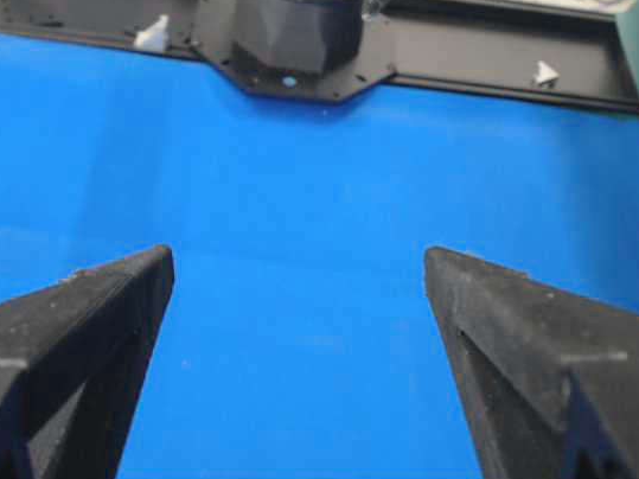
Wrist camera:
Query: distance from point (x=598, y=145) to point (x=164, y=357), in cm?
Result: ~45.8 cm
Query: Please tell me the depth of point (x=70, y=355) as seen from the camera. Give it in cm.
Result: ~10.3 cm
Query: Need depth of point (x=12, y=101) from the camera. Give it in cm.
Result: ~65.8 cm
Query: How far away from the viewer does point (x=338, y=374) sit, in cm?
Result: ~53.0 cm
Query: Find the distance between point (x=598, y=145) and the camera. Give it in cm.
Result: ~73.3 cm
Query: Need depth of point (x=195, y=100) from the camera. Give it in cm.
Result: ~69.4 cm
